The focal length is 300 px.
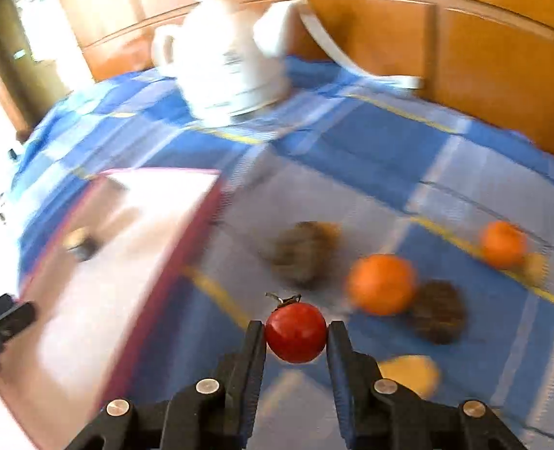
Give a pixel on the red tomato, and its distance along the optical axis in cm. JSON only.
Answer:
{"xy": [296, 332], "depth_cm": 10.8}

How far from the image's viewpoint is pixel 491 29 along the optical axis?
239 mm

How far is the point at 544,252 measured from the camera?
0.188 meters

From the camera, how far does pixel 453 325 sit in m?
0.159

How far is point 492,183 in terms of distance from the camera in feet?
0.814

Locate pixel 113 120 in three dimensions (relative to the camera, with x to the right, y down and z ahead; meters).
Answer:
(-0.358, -0.233, 0.553)

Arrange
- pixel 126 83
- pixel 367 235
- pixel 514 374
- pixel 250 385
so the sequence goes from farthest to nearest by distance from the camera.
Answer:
pixel 126 83 → pixel 367 235 → pixel 514 374 → pixel 250 385

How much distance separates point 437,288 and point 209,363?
0.537 feet

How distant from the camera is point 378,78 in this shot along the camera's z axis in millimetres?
360

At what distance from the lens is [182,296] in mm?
217

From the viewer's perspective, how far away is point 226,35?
0.313m

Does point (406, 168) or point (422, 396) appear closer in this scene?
point (422, 396)

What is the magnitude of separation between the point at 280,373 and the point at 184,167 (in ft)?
0.875

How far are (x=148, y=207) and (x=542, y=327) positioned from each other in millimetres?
399

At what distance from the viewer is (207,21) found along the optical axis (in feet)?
1.018

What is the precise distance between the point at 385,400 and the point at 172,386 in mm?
158

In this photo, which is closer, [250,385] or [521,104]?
[250,385]

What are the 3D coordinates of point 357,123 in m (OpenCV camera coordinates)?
(0.095, -0.124, 0.337)
